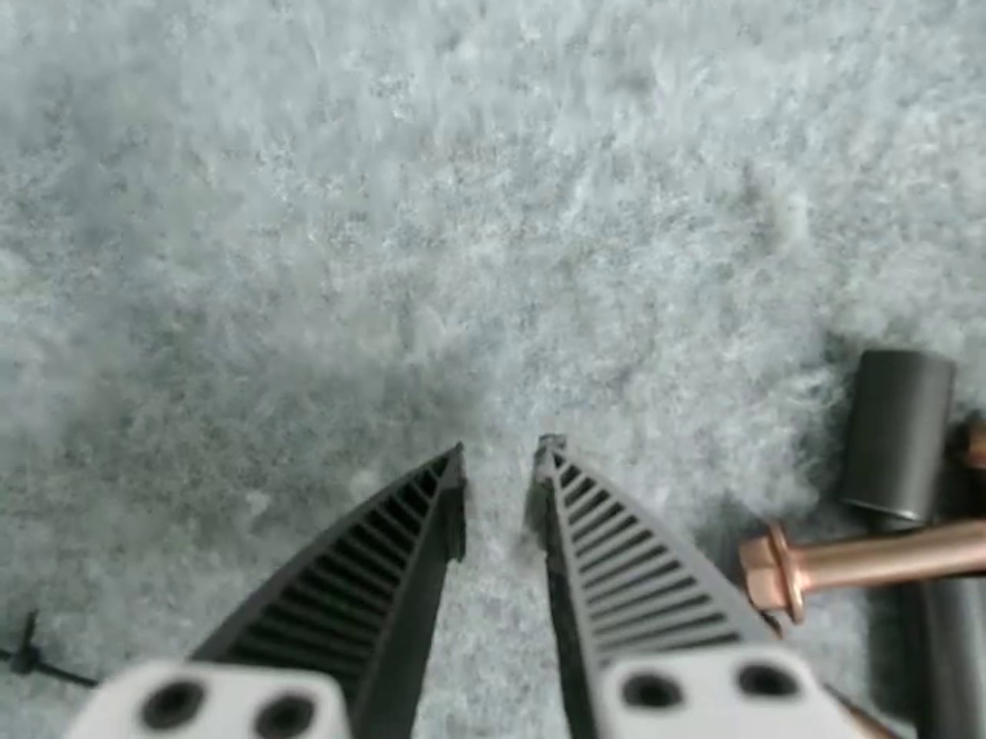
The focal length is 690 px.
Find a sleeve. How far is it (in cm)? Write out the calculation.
Position in the image: (900, 434)
Edges: (883, 519), (909, 350)
Size in pixels = √((909 - 883)² + (519 - 350)²) = 171 px
True size ≈ 3.4 cm
Distance from the camera = focal length · true size / size in pixels = 690 · 3.4 / 171 = 13.7 cm
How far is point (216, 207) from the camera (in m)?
0.164
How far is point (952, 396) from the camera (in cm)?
13.9
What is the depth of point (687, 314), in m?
0.155
